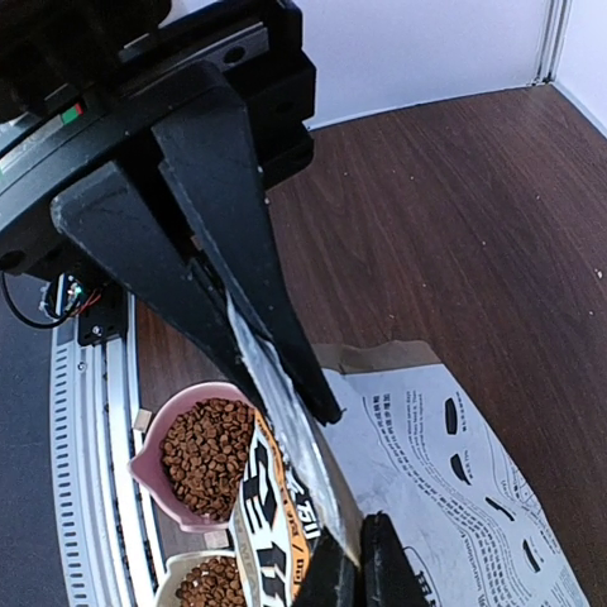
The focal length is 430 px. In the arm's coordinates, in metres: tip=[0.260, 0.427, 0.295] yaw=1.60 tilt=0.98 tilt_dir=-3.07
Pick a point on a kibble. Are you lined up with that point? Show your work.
Kibble: pixel (208, 443)
Going straight down, the gripper lands at: (381, 538)
Offset right in the picture ≈ -0.140 m
Offset up in the picture ≈ 0.075 m
Picture right, in the arm's axes = (cos(yaw), sin(yaw)) = (cos(1.60), sin(1.60)) = (-0.029, 1.000)
Picture up, in the arm's axes = (-sin(yaw), cos(yaw)) = (-1.000, -0.029)
Move = offset right · picture right + offset up · picture up = -0.140 · (-0.029, 1.000) + 0.075 · (-1.000, -0.029) = (-0.071, -0.142) m
Target = tip + move = (0.260, 0.427) + (-0.071, -0.142) = (0.189, 0.285) m
Distance to move = √((-0.071)² + (-0.142)²) = 0.159 m
Lined up (within 0.02 m)? 0.159 ≥ 0.02, so no
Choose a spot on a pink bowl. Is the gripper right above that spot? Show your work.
Pink bowl: pixel (146, 467)
Going straight down, the gripper lands at: (381, 538)
Offset right in the picture ≈ -0.195 m
Offset up in the picture ≈ 0.049 m
Picture right, in the arm's axes = (cos(yaw), sin(yaw)) = (cos(1.60), sin(1.60)) = (-0.029, 1.000)
Picture up, in the arm's axes = (-sin(yaw), cos(yaw)) = (-1.000, -0.029)
Move = offset right · picture right + offset up · picture up = -0.195 · (-0.029, 1.000) + 0.049 · (-1.000, -0.029) = (-0.043, -0.196) m
Target = tip + move = (0.260, 0.427) + (-0.043, -0.196) = (0.217, 0.231) m
Distance to move = √((-0.043)² + (-0.196)²) = 0.201 m
Lined up (within 0.02 m)? 0.201 ≥ 0.02, so no
